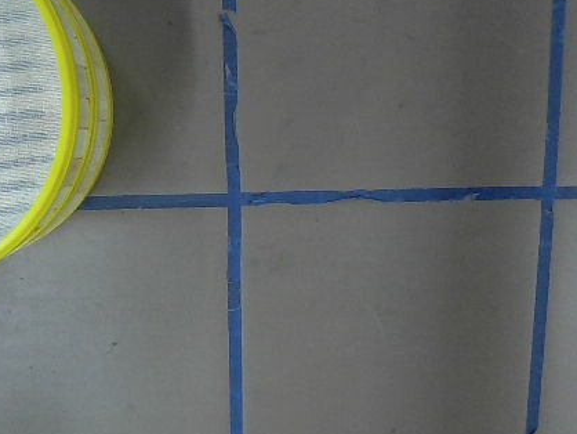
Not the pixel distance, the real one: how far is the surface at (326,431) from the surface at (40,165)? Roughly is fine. about 30 cm
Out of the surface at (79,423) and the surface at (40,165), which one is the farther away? the surface at (79,423)
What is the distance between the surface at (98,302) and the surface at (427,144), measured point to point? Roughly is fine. about 27 cm
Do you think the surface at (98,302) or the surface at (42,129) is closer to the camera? the surface at (42,129)
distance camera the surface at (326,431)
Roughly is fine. about 51 cm
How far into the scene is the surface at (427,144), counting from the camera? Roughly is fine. about 49 cm
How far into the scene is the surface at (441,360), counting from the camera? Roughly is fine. about 51 cm
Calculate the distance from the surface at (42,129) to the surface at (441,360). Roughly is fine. about 34 cm
